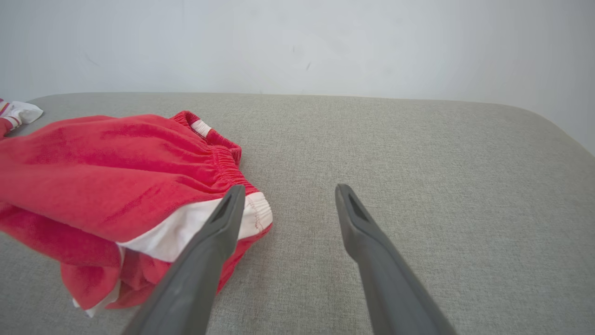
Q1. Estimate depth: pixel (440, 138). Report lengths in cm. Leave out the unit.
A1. 27.8

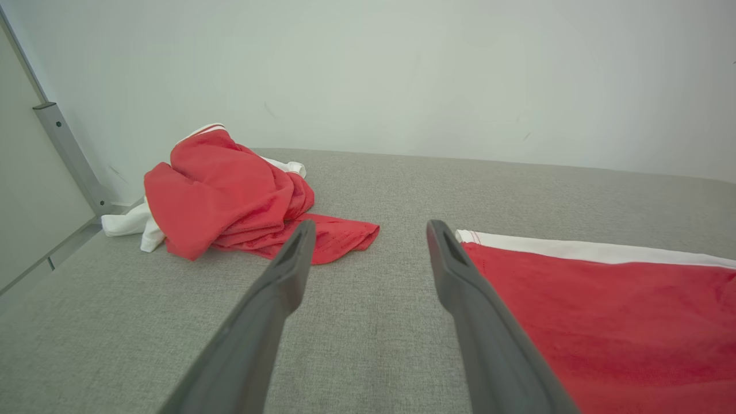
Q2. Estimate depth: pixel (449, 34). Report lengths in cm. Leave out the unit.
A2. 50.3

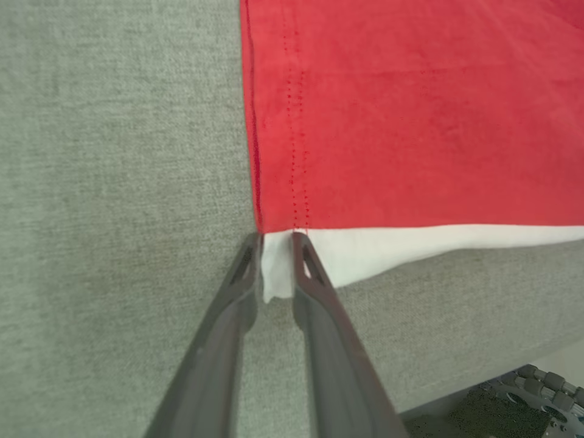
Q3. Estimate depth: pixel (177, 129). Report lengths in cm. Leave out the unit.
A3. 9.0

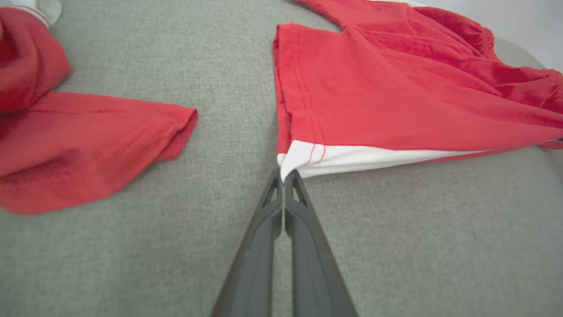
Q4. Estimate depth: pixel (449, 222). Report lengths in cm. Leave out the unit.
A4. 13.6

